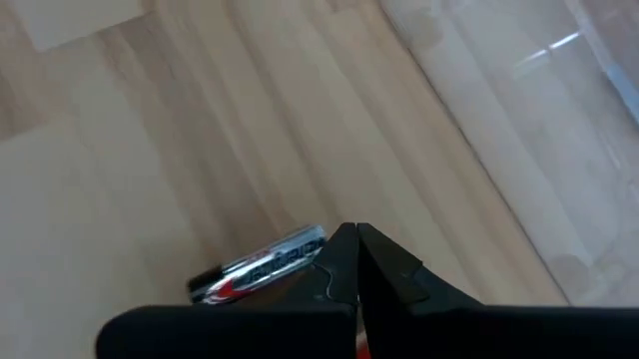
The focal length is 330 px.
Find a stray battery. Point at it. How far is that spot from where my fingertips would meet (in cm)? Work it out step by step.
Where the fingertips would meet: at (353, 236), depth ≈ 10.9 cm
Stray battery: at (262, 264), depth ≈ 10.9 cm
Forward = object depth - fingertip depth = 10.9 - 10.9 = 0.0 cm
Right of the fingertips ≈ -3.1 cm
Down from the fingertips ≈ 0.9 cm
Distance = √(forward² + right² + down²) = √(0.0² + (-3.1)² + 0.9²) = 3.2 cm
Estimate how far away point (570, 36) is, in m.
0.15
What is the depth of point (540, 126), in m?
0.15
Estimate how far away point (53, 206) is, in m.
0.11
